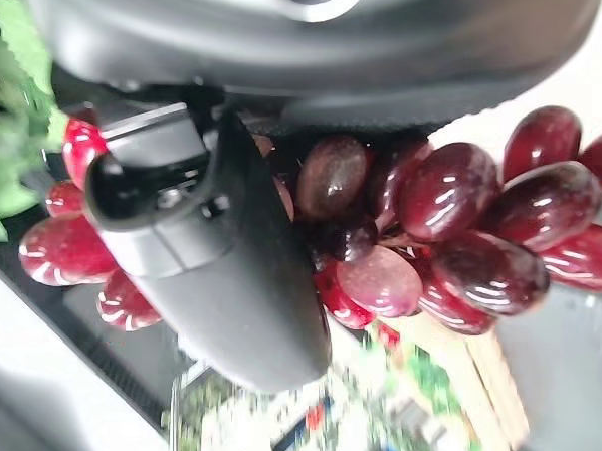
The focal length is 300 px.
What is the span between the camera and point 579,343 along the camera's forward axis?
1.538 ft

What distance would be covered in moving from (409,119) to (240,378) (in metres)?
0.076

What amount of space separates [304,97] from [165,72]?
2.2 centimetres

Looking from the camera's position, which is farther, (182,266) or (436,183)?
(436,183)

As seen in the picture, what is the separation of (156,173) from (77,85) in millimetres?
17

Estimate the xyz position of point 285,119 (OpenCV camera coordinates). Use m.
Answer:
(-0.003, -0.023, 0.067)

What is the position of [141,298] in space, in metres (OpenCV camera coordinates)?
(-0.051, 0.023, 0.099)

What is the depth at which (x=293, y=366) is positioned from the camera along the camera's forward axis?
0.084m

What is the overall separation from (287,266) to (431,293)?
0.169ft

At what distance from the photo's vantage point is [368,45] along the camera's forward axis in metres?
0.044

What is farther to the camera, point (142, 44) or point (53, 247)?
point (53, 247)

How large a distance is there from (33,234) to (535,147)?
0.522 feet

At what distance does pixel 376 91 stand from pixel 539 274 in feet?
0.209

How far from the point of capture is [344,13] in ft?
0.133

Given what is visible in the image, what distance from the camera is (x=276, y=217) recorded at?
66 mm

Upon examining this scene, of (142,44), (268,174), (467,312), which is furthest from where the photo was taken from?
(467,312)

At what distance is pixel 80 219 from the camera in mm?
98

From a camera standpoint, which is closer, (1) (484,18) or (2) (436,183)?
(1) (484,18)

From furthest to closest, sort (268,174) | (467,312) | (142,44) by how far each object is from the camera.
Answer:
(467,312), (268,174), (142,44)

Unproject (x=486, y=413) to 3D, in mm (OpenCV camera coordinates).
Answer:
(370, 374, 609)

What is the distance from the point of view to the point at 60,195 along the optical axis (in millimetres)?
120

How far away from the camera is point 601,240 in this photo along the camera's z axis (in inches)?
3.52

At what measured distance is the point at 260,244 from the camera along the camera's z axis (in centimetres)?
6.1
